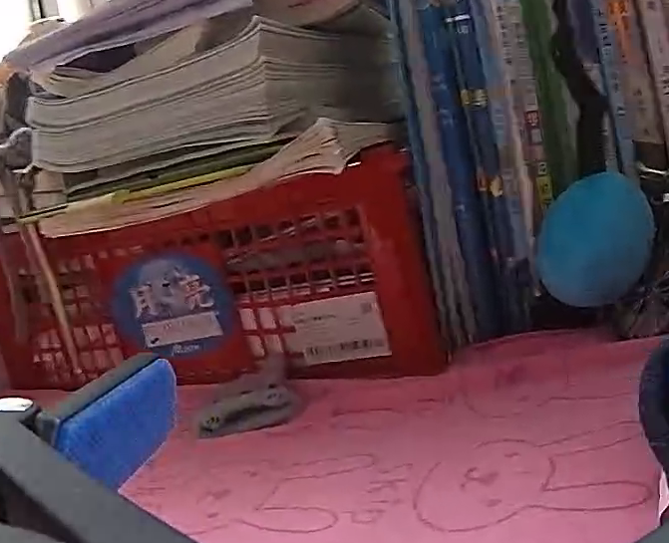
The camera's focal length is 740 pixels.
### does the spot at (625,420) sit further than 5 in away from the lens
Yes

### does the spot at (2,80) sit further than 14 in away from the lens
Yes

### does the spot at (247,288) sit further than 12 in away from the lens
Yes

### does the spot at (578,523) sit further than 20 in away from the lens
No

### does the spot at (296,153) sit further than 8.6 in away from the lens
Yes

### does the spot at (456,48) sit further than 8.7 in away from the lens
Yes

